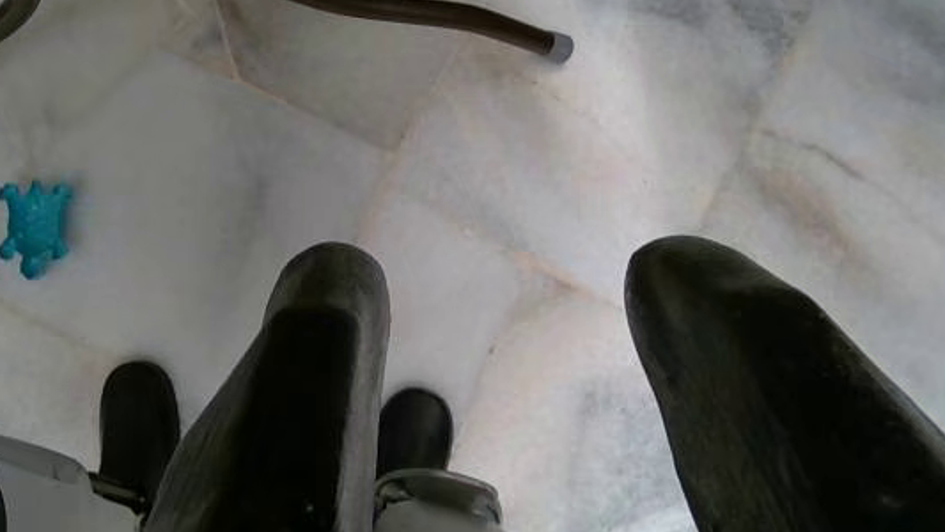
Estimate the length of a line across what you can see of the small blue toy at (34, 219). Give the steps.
Actual size ≈ 9.0 cm
Opposite edges: (34, 181), (34, 279)
Size in the image = 279 - 181 = 98 px
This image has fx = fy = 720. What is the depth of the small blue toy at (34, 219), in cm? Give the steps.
Distance from the camera = focal length * actual size / size in the image = 720 * 9.0 / 98 = 66.1 cm
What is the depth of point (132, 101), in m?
0.68
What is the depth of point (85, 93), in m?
0.68
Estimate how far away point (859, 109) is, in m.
0.65
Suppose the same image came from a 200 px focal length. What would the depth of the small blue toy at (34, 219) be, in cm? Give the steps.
Distance from the camera = focal length * actual size / size in the image = 200 * 9.0 / 98 = 18.4 cm
